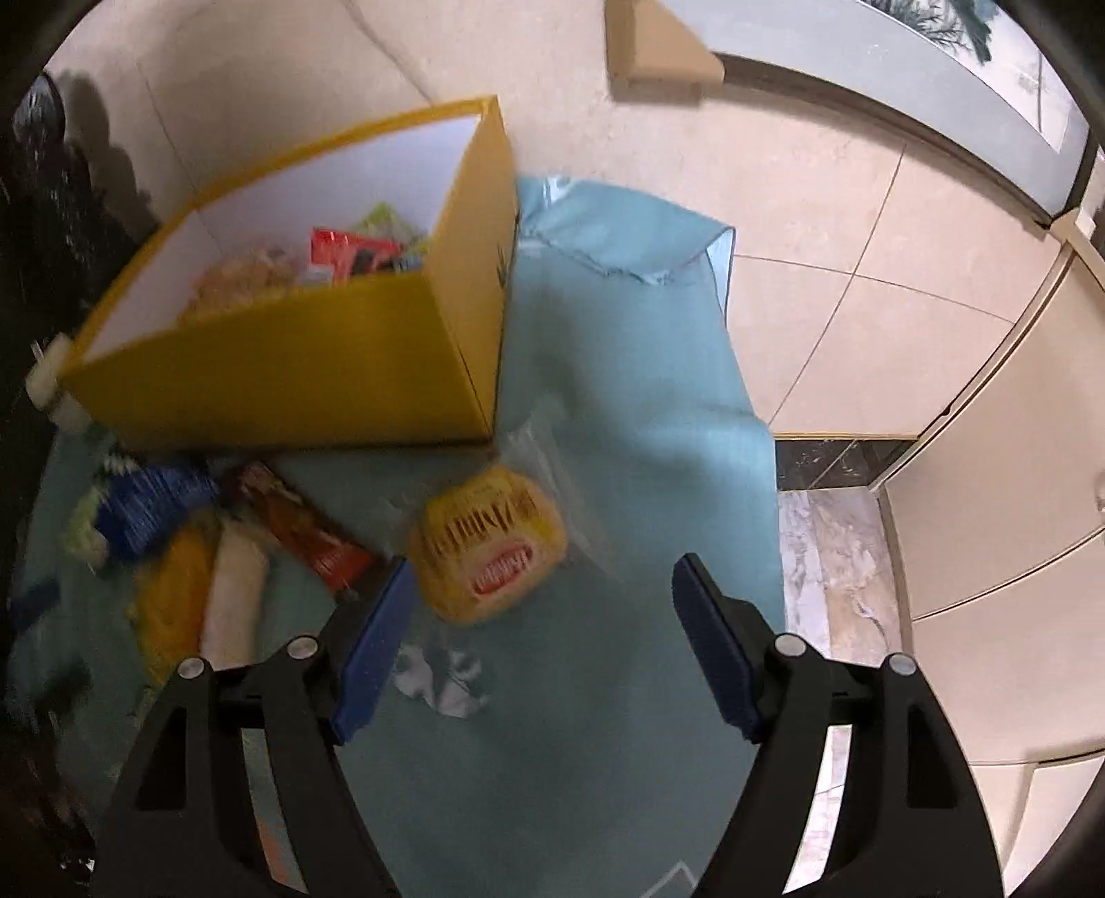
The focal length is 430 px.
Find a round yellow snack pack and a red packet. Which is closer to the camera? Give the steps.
Round yellow snack pack: at (490, 552), depth ≈ 16.1 cm
Red packet: at (344, 251), depth ≈ 22.7 cm
Compare the depths: 16.1 < 22.7
Closer to the camera: round yellow snack pack
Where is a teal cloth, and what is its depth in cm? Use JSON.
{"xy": [621, 414], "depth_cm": 22.5}
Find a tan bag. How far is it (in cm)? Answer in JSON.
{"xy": [234, 275], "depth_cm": 26.5}
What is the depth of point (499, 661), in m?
0.171
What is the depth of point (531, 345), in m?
0.255
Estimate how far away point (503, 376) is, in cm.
24.4
